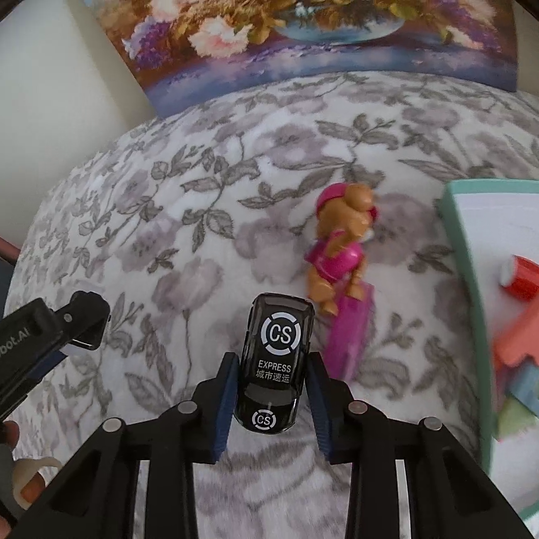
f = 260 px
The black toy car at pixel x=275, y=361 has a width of 28 millimeters.
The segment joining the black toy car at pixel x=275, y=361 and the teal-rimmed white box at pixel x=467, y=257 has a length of 121 millimeters.
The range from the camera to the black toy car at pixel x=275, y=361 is 103 millimeters.
